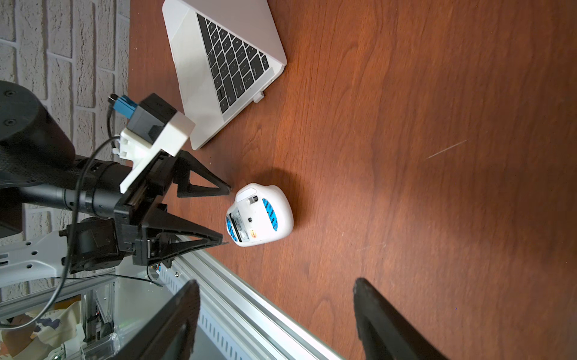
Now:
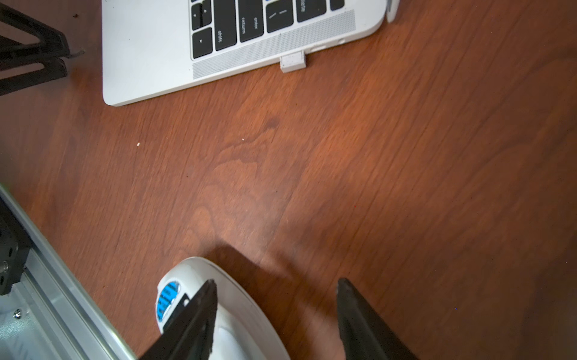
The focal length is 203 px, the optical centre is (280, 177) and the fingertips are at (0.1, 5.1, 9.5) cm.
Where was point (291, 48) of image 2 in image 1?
[255, 92]
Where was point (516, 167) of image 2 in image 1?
[349, 100]
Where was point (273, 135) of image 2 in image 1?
[261, 132]
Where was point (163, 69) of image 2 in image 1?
[212, 124]
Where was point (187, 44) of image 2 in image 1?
[218, 108]
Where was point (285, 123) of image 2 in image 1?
[264, 124]
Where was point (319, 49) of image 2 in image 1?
[266, 87]
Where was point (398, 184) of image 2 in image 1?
[311, 129]
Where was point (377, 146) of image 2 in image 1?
[299, 116]
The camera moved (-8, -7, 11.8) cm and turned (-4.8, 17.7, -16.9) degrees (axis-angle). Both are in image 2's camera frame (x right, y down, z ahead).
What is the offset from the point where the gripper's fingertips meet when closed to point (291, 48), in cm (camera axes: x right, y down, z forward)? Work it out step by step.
In image 1: (255, 92)
Lens distortion: small
Corrected for the turn = (255, 92) rotated by (4.8, -17.7, 16.9) degrees = (218, 50)
Parallax in x = 218 - 291 = -73 px
Pixels from centre = 218 - 280 = -62 px
Depth = (focal length * move right - pixels from centre * move ahead) / parallax = (203 * (-8) - (-62) * 11.8) / (-73) = (-1624 - (-731.6)) / (-73) = -892.4 / (-73) = 12.2 cm
Right of the camera ≈ 0.7 cm
Down from the camera ≈ -7.3 cm
Offset = (right, down, depth) - fingertips = (0.7, -7.3, 12.2) - (0.1, 5.1, 9.5) = (0.6, -12.4, 2.7) cm
Would the fingertips close on that exact spot? no
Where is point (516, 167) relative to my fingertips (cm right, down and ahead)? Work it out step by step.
In image 1: (349, 100)
Lens distortion: small
Corrected for the turn = (349, 100) rotated by (4.8, -17.7, 16.9) degrees = (306, 100)
Parallax in x = 306 - 516 = -210 px
Pixels from centre = 306 - 280 = 26 px
Depth = (focal length * move right - pixels from centre * move ahead) / parallax = (203 * (-8) - 26 * 11.8) / (-210) = (-1624 - 306.8) / (-210) = -1930.8 / (-210) = 9.2 cm
Right of the camera = (x - centre x) * depth / focal length = (516 - 280) * 9.2 / 203 = 10.7 cm
Down from the camera = (y - centre y) * depth / focal length = (167 - 177) * 9.2 / 203 = -0.5 cm
Offset = (right, down, depth) - fingertips = (10.7, -0.5, 9.2) - (0.1, 5.1, 9.5) = (10.6, -5.6, -0.3) cm
Would the fingertips close on that exact spot? no
